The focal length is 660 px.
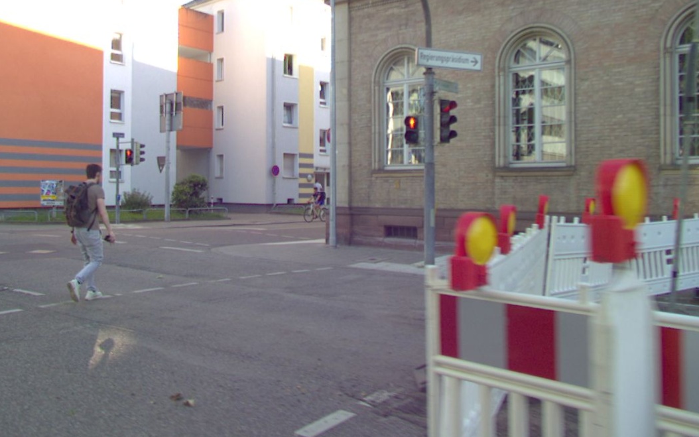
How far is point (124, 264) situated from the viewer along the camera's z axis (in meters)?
12.4

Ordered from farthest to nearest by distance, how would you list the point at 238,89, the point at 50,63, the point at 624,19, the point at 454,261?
the point at 238,89 → the point at 50,63 → the point at 454,261 → the point at 624,19

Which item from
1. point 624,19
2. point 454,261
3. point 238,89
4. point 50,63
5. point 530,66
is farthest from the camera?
point 238,89

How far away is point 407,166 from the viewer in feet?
54.6

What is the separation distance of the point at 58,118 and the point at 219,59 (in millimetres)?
12101

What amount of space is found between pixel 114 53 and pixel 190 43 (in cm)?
677

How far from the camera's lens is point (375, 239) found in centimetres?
1586

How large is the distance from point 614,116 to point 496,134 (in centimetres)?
224

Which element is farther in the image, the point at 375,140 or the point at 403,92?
the point at 403,92

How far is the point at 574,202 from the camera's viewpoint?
13474 millimetres

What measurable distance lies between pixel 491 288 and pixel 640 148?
13.5 ft

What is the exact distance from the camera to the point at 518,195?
14.1 metres

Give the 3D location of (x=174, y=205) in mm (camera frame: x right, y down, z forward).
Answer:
(-7893, -562, 29150)

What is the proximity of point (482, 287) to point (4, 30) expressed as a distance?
23239 millimetres

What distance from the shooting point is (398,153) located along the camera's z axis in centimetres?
1617

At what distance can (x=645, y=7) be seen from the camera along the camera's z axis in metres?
12.6

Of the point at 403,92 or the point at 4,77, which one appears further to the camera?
the point at 4,77

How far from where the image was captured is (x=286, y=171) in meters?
36.8

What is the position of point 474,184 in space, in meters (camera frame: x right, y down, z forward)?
(2.61, -0.73, 14.57)

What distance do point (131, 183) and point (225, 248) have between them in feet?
51.6

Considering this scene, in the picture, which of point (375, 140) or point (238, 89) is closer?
point (375, 140)

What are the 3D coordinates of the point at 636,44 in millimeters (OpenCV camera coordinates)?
(5214, -3138, 12789)

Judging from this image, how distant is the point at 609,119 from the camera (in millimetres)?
13064
